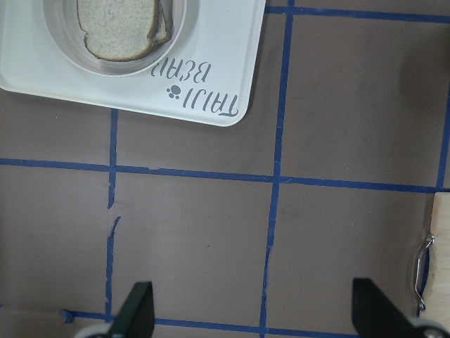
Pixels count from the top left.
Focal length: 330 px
(1) In which direction and by how much should the end effector translate sideways to align with the bread at pixel (124,29)?
Solution: Around 15.3 centimetres left.
(2) what's the forward distance to the bread at pixel (124,29) from the fingertips along the gripper's axis
Solution: It's 31.3 centimetres.
(3) on the wrist cam picture how far up or down is the bread at pixel (124,29) from where the fingers aim
Solution: 21.5 centimetres up.
